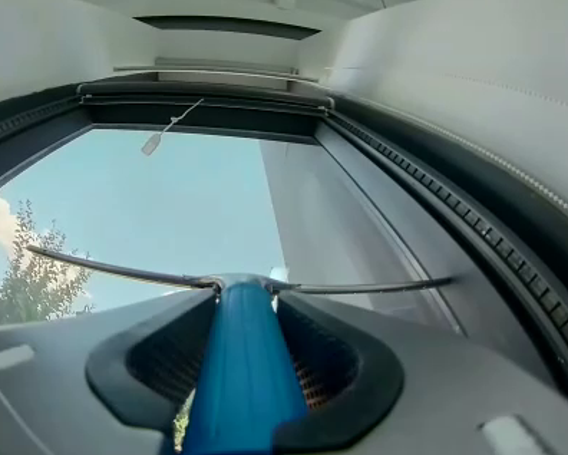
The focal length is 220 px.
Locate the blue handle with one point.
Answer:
(240,366)

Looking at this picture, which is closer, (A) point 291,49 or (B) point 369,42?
(B) point 369,42

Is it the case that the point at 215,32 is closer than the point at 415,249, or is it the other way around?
the point at 415,249

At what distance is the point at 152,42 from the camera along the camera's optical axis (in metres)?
0.685

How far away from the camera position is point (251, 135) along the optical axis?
0.548m

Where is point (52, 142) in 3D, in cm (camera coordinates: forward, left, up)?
(28.9, 50.6, 16.4)

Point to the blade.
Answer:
(145,274)

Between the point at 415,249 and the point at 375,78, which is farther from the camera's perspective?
the point at 375,78

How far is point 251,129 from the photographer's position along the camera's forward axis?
0.527 meters

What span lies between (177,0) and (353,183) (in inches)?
54.25

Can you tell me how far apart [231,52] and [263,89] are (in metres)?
0.740

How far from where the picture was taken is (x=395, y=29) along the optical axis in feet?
1.011

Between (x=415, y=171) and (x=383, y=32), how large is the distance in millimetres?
356

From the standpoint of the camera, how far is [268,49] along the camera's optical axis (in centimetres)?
92.3

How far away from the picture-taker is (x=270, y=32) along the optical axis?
938 mm

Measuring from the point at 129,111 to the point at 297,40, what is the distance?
3.350 feet

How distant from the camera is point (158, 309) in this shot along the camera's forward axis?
7.5cm

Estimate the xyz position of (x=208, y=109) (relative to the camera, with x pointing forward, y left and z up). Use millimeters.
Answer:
(451, 179, 283)

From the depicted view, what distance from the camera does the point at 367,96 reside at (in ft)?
1.461
